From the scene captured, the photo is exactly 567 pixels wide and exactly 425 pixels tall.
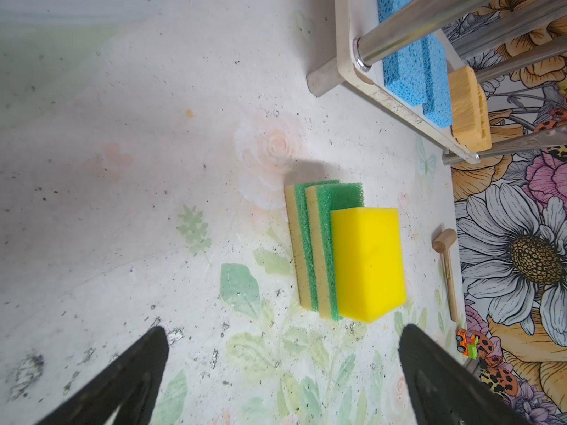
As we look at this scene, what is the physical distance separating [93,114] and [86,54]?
0.114ft

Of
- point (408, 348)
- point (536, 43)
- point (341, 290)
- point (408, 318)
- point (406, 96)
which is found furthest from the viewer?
point (536, 43)

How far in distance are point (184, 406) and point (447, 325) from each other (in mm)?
534

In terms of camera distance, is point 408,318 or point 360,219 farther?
point 408,318

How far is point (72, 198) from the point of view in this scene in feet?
0.45

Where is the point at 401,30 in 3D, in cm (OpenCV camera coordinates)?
(9.7, -14.0, 19.1)

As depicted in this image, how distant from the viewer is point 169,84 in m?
0.17

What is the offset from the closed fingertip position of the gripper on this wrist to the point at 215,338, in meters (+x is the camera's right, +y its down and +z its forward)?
(-0.051, 0.041, 0.089)

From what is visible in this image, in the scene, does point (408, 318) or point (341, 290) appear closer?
point (341, 290)

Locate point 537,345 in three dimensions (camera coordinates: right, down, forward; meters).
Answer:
(0.576, 0.280, 0.546)

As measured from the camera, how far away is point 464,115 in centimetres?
38.7

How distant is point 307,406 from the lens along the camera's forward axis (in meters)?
0.24

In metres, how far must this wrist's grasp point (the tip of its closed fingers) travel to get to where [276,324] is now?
0.14

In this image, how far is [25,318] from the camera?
12.3cm

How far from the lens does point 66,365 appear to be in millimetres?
132

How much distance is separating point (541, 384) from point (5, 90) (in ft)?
3.07

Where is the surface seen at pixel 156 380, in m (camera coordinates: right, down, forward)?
(-0.046, 0.056, 0.088)

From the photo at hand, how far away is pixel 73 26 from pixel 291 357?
0.929 feet

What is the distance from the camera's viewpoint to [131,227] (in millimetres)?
155

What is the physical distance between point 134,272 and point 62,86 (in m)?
0.11

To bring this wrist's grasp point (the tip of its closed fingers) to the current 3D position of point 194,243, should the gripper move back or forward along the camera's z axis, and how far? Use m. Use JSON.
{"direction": "forward", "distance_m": 0.083}

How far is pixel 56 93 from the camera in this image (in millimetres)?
135

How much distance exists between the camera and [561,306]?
516mm

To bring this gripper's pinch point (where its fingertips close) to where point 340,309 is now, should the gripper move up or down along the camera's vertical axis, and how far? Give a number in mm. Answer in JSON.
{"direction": "down", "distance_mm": 29}

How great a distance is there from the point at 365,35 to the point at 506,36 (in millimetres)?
618

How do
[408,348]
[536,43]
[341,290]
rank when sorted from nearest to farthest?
[408,348], [341,290], [536,43]

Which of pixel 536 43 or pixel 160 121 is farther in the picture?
pixel 536 43
